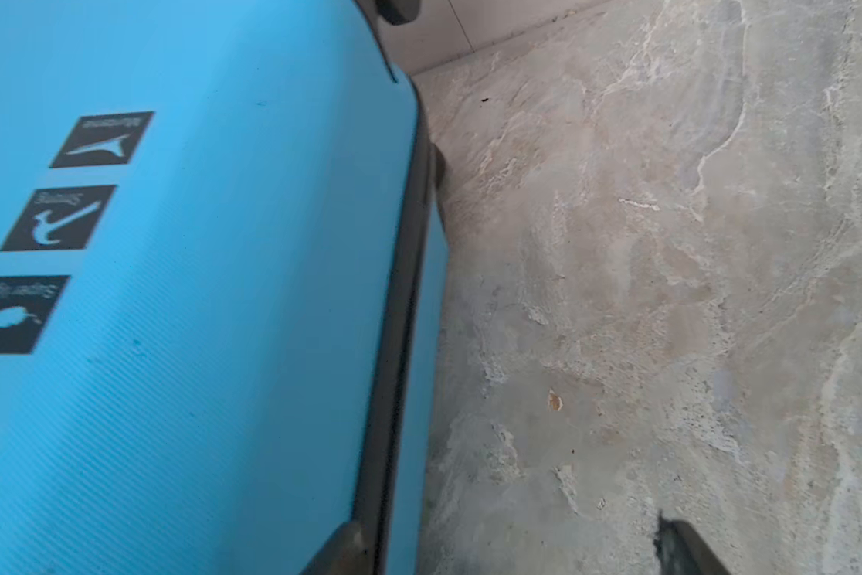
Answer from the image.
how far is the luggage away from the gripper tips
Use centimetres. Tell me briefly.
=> The luggage sits 11.2 cm from the gripper's fingertips.
